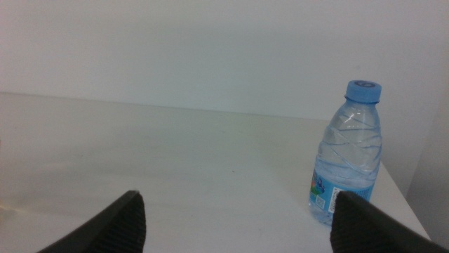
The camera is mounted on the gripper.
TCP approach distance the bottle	189 mm.
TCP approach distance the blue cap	190 mm.
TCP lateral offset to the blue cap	122 mm right.
